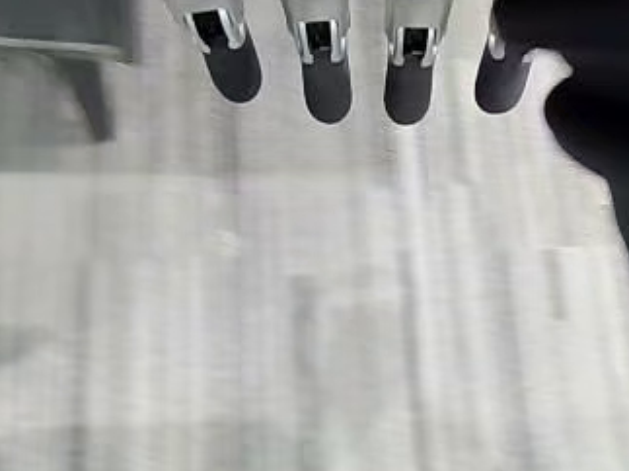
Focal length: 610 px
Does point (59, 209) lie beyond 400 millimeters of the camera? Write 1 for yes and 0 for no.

1

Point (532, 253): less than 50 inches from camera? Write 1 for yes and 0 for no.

1

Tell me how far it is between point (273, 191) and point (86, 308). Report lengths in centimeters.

About 21.6 centimeters

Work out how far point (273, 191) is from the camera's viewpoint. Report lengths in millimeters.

About 673 millimeters

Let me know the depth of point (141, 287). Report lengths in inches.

About 25.0 inches

